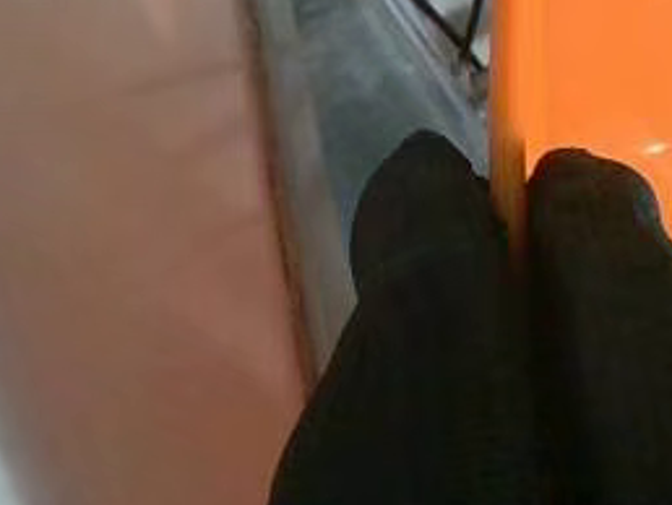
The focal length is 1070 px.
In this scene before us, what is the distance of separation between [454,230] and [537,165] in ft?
0.057

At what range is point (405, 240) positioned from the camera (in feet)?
0.257

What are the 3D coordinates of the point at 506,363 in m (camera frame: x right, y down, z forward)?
(0.011, 0.007, 0.068)

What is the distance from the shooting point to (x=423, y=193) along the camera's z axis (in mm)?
83

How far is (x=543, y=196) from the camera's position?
87 millimetres

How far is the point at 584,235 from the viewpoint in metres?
0.080

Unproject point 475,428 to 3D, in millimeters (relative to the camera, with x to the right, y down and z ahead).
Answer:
(8, 10, 64)

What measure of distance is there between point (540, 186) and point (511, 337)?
2.1cm

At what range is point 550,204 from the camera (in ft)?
0.279

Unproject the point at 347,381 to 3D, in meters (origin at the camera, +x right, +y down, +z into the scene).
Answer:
(0.001, 0.008, 0.070)

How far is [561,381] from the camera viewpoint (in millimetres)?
71

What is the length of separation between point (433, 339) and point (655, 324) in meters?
0.015

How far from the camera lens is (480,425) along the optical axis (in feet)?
0.211

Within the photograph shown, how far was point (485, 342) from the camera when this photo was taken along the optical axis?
0.069 meters

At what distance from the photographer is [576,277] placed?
76 millimetres
